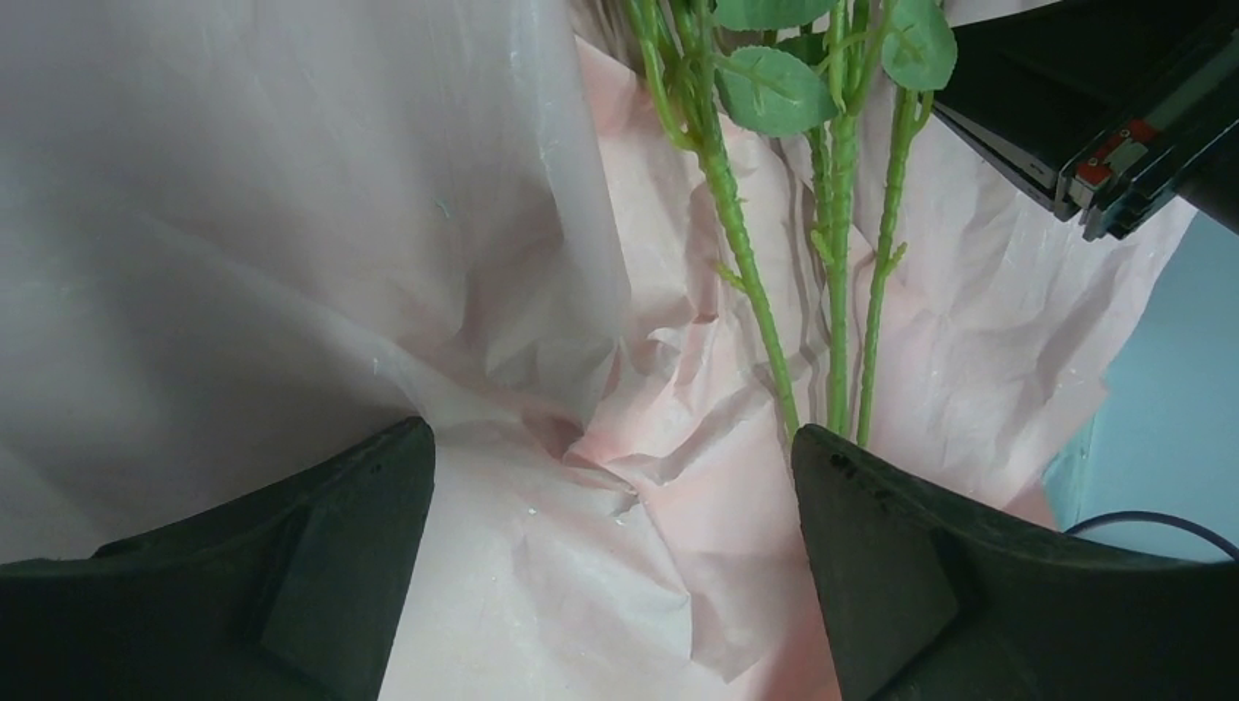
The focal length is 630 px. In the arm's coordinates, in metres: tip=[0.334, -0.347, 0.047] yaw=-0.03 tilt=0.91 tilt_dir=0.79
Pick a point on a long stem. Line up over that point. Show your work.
Long stem: pixel (905, 123)
Going straight down, the gripper lands at: (551, 405)
Offset right in the picture ~ 0.149 m
Offset up in the picture ~ 0.078 m
Picture right, in the arm's axes = (cos(yaw), sin(yaw)) = (cos(-0.03), sin(-0.03)) = (1.000, -0.030)
Picture up, in the arm's axes = (-sin(yaw), cos(yaw)) = (0.030, 1.000)
Move = offset right * picture right + offset up * picture up = 0.149 * (1.000, -0.030) + 0.078 * (0.030, 1.000) = (0.151, 0.074) m
Target = tip + move = (0.334, -0.347) + (0.151, 0.074) = (0.485, -0.273) m
Length of the move = sqrt(0.151**2 + 0.074**2) = 0.168 m
Lined up before moving (within 0.02 m)? 0.168 >= 0.02, so no
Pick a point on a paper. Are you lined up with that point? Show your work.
Paper: pixel (354, 208)
Going straight down, the gripper lands at: (551, 405)
Offset right in the picture ~ -0.046 m
Offset up in the picture ~ 0.052 m
Picture right, in the arm's axes = (cos(yaw), sin(yaw)) = (cos(-0.03), sin(-0.03)) = (1.000, -0.030)
Picture up, in the arm's axes = (-sin(yaw), cos(yaw)) = (0.030, 1.000)
Move = offset right * picture right + offset up * picture up = -0.046 * (1.000, -0.030) + 0.052 * (0.030, 1.000) = (-0.044, 0.053) m
Target = tip + move = (0.334, -0.347) + (-0.044, 0.053) = (0.290, -0.294) m
Length of the move = sqrt((-0.044)**2 + 0.053**2) = 0.069 m
Lined up (within 0.02 m)? 0.069 >= 0.02, so no
